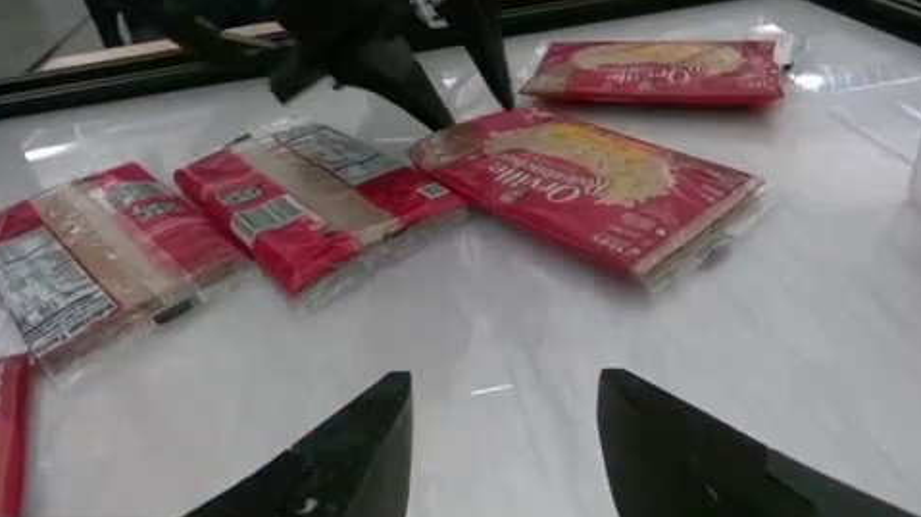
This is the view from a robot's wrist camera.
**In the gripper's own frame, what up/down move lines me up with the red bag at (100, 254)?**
The up/down offset of the red bag at (100, 254) from the tool axis, in the tool frame, is 3.5 centimeters down.

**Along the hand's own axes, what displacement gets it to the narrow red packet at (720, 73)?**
It's 16.2 centimeters to the right, 4.5 centimeters up and 31.2 centimeters forward in the gripper's frame.

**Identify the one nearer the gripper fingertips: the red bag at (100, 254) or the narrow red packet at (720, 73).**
The red bag is closer.

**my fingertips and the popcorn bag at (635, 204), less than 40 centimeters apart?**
Yes

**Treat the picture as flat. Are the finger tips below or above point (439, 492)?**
The finger tips appear above point (439, 492) in the picture.

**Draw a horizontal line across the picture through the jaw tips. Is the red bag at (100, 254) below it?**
No.

